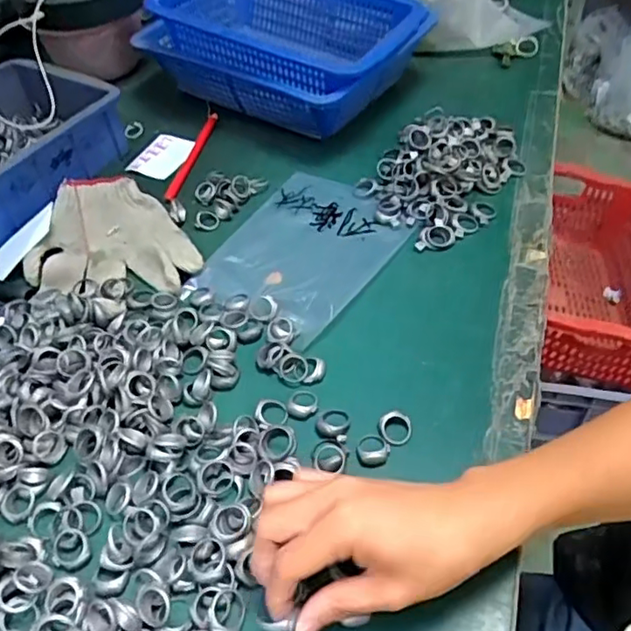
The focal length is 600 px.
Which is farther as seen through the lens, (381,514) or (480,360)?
(480,360)

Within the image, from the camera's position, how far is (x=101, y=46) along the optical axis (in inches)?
30.00

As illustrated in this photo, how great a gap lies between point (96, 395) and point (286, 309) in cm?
15.6

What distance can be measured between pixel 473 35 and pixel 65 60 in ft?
1.728

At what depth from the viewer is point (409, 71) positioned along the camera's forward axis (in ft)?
2.373

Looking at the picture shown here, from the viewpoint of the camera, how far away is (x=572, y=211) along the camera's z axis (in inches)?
47.51

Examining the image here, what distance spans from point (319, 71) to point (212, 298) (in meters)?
0.258

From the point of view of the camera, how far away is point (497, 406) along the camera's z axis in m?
0.421

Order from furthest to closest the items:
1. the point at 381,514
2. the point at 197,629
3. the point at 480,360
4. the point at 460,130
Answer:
the point at 460,130, the point at 480,360, the point at 197,629, the point at 381,514

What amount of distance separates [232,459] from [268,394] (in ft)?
0.206

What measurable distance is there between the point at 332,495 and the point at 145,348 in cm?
22.6

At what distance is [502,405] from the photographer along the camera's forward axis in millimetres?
421

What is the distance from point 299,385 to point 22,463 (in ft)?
0.646

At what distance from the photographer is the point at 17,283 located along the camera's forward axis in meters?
0.541

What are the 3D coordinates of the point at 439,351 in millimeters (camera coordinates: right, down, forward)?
(94, 28, 457)

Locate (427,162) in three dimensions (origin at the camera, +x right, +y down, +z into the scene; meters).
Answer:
(0.106, -0.144, 0.568)

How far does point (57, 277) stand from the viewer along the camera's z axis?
53.3cm

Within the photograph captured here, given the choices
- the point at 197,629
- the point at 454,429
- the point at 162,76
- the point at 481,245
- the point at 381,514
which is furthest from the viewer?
the point at 162,76

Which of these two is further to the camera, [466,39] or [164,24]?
[466,39]

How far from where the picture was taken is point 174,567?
1.174 feet

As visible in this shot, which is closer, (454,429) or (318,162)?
(454,429)

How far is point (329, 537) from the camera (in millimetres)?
285

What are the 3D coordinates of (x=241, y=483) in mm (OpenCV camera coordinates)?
(-48, 110, 394)
